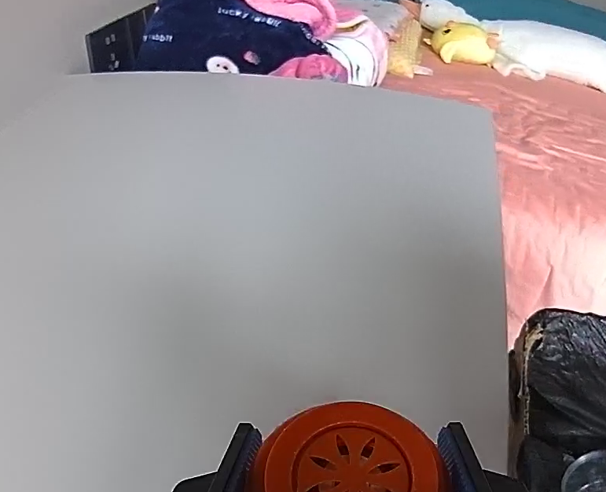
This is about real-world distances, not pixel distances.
The vector from pixel (506, 23) to pixel (434, 472) has a length of 67.7 inches.
The camera sees pixel (78, 141) at a depth of 15.3 inches.
The depth of pixel (412, 461) is 3.4 inches.
The estimated depth of pixel (586, 116) from the camera is 47.0 inches.
The real-world distance between pixel (442, 489) and pixel (586, 116) is approximately 56.1 inches.
The distance from the camera to pixel (15, 68) comes out to 17.7 inches.
